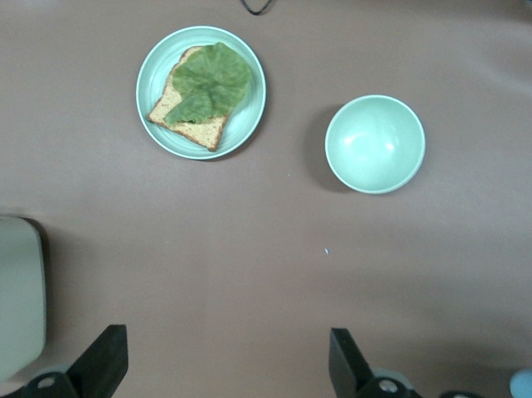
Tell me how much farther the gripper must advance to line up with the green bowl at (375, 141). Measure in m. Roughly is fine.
Around 0.37 metres.
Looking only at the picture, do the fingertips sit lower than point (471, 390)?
No.
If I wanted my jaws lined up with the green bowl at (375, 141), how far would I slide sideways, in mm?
197 millimetres right.
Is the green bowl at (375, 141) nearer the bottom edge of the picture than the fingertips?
No.
